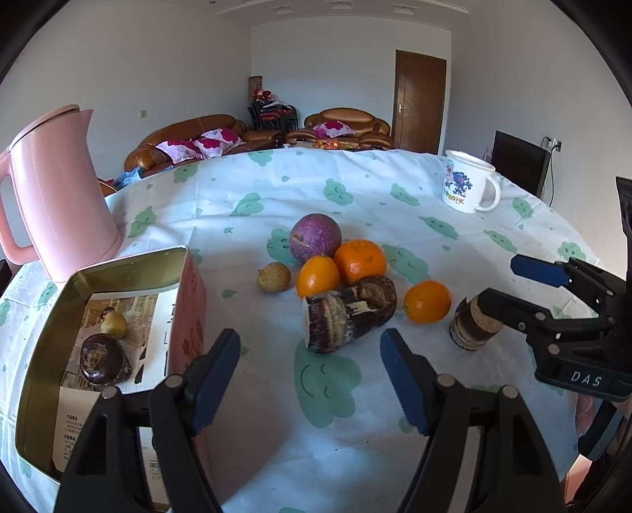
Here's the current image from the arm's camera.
To fit around the tan round fruit at [275, 276], the fingers should spread 28 millimetres.
The camera sees the tan round fruit at [275, 276] at a depth of 198 millimetres.
The dark purple wrinkled fruit at [316, 234] is at a depth of 211 millimetres.
